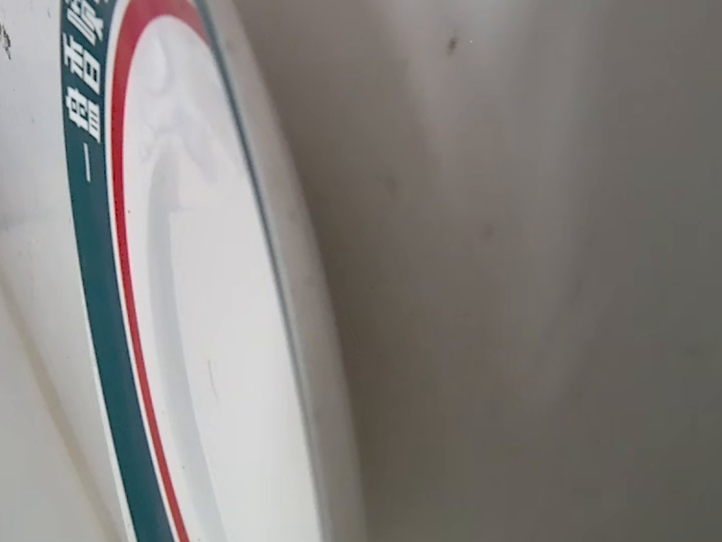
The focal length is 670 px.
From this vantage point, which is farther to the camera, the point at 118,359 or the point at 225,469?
the point at 118,359

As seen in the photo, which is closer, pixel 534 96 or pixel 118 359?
pixel 534 96

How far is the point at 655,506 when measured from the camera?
7.4 cm

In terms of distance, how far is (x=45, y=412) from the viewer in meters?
0.344

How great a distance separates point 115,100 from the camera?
164 mm

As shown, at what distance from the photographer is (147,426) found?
0.636ft

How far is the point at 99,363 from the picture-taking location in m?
0.208

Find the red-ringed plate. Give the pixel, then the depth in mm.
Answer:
(217,322), 152 mm

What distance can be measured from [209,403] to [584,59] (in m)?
0.123

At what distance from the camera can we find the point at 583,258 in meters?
0.076

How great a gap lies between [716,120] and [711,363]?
0.021m

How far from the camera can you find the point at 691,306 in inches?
2.64

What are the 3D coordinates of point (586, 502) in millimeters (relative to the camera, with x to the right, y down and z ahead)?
(28, 27, 82)

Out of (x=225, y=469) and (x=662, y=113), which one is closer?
(x=662, y=113)

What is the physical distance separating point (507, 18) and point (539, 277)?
2.8 cm

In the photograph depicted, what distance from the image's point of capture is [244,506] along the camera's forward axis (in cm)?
15.5

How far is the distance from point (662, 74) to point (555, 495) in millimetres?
48

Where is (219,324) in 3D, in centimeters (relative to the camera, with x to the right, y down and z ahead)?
(-3.2, 1.2, 15.1)
